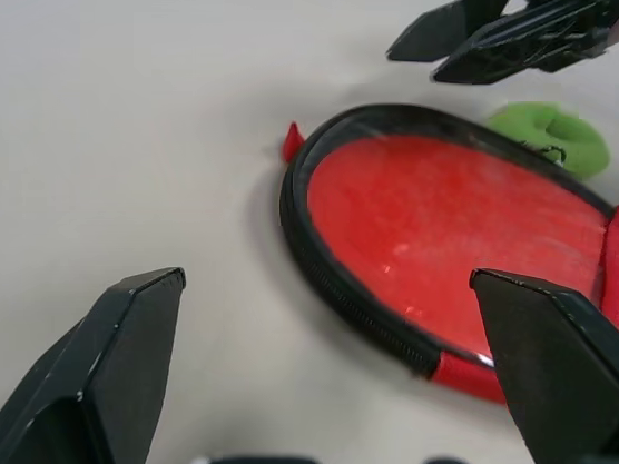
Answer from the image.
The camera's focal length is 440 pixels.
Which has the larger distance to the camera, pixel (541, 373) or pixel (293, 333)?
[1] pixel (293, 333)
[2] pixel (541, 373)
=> 1
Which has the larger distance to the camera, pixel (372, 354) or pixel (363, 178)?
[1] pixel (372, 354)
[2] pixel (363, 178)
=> 2
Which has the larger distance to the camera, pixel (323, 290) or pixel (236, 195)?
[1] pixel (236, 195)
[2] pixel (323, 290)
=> 1
